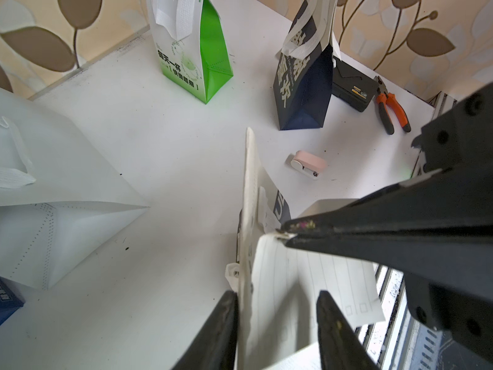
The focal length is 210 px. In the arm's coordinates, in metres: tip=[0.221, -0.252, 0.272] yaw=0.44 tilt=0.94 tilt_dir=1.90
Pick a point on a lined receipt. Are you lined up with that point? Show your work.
Lined receipt: pixel (319, 281)
Where the gripper would land if lowered straight down: (277, 301)
Offset right in the image ≈ 0.028 m
Offset up in the image ≈ 0.009 m
Image right, in the arm's axes = (cos(yaw), sin(yaw)) = (cos(0.44), sin(0.44)) = (0.905, 0.426)
Image up, in the arm's axes = (-sin(yaw), cos(yaw)) = (-0.426, 0.905)
Move = offset right · image right + offset up · image up = 0.028 · (0.905, 0.426) + 0.009 · (-0.426, 0.905) = (0.022, 0.020) m
New position = tip + move = (0.221, -0.252) + (0.022, 0.020) = (0.243, -0.232) m
Distance to move = √(0.022² + 0.020²) = 0.030 m
Lined up (within 0.02 m)? 0.030 ≥ 0.02, so no
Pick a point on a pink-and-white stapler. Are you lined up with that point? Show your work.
Pink-and-white stapler: pixel (307, 163)
Where the gripper would land if lowered straight down: (277, 301)
Offset right in the image ≈ 0.090 m
Offset up in the image ≈ 0.207 m
Image right, in the arm's axes = (cos(yaw), sin(yaw)) = (cos(0.44), sin(0.44)) = (0.905, 0.426)
Image up, in the arm's axes = (-sin(yaw), cos(yaw)) = (-0.426, 0.905)
Move = offset right · image right + offset up · image up = 0.090 · (0.905, 0.426) + 0.207 · (-0.426, 0.905) = (-0.007, 0.226) m
New position = tip + move = (0.221, -0.252) + (-0.007, 0.226) = (0.214, -0.026) m
Distance to move = √((-0.007)² + 0.226²) = 0.226 m
Lined up (within 0.02 m)? 0.226 ≥ 0.02, so no
